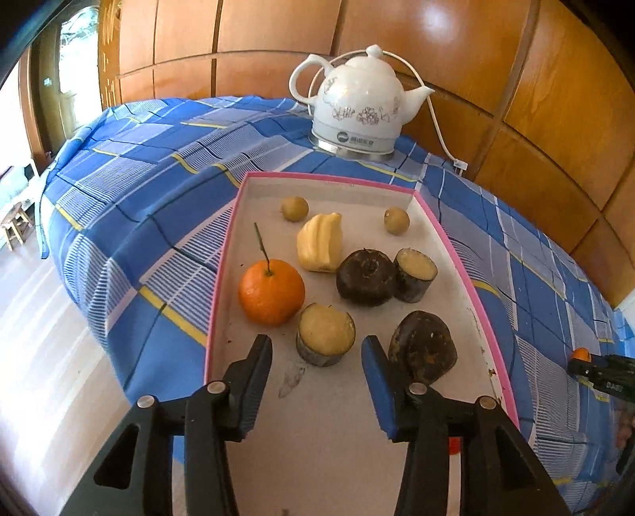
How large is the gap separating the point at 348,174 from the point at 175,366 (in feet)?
0.95

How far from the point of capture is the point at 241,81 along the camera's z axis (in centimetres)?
50.0

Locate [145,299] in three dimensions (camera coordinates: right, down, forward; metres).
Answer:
(-0.128, 0.017, 0.151)

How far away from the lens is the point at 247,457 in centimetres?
10.2

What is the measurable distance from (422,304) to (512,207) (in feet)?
1.58

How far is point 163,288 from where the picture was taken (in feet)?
0.52

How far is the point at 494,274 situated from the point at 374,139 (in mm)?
255

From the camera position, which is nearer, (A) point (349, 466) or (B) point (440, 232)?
(A) point (349, 466)

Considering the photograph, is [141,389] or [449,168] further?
[449,168]

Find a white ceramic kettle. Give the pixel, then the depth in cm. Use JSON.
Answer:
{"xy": [357, 107], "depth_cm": 28.3}

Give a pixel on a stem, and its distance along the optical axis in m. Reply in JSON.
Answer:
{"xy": [268, 270], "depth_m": 0.137}

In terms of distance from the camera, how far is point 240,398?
72 mm

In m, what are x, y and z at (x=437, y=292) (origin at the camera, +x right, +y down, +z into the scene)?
(0.107, 0.014, 0.194)

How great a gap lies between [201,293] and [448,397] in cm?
19.0

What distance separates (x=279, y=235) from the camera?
8.13 inches

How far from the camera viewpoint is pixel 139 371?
128mm

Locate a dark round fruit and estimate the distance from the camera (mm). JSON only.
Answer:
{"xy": [367, 278], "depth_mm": 162}

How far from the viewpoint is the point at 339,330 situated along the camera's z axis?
13.3 cm

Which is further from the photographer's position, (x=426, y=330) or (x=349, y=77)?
(x=349, y=77)

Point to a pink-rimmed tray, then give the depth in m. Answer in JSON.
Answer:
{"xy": [449, 246], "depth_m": 0.196}

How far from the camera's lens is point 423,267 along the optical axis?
0.17 m

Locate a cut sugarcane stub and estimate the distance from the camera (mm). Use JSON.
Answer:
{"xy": [326, 334], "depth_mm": 130}
